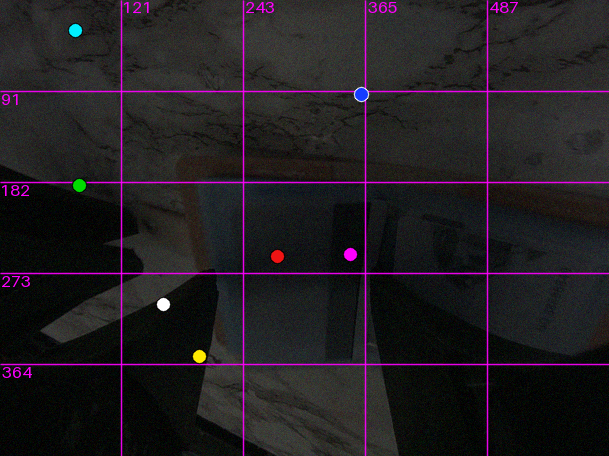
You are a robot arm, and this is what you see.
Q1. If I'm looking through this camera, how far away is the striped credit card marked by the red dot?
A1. 14.4 cm

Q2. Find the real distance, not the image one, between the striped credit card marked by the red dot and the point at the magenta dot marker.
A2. 2.8 cm

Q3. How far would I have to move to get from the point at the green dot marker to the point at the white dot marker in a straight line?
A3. 14.6 cm

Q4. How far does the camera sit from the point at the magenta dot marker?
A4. 13.7 cm

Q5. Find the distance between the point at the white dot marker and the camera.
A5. 10.7 cm

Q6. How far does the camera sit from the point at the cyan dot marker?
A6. 15.4 cm

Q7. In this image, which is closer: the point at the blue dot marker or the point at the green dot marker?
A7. The point at the blue dot marker

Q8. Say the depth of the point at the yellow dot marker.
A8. 12.4 cm

